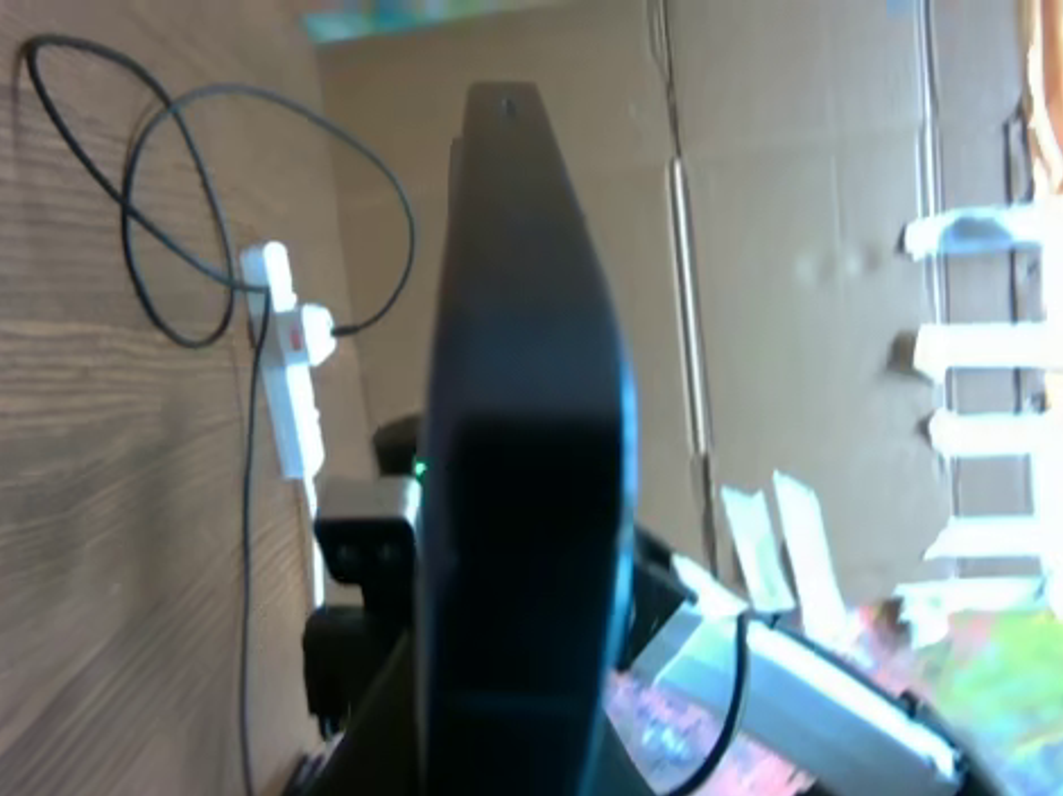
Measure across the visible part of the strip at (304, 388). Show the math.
Real size: about 20.8 cm
Edges: (278, 243), (319, 470)
Apparent size = sqrt((319 - 278)^2 + (470 - 243)^2) = 231 px
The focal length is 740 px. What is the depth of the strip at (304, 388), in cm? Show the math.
Depth = focal length * real size / apparent size = 740 * 20.8 / 231 = 66.6 cm
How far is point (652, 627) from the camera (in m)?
0.379
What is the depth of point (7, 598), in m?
0.311
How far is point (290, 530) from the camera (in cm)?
65.2
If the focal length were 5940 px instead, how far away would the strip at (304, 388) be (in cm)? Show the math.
Depth = focal length * real size / apparent size = 5940 * 20.8 / 231 = 534.9 cm
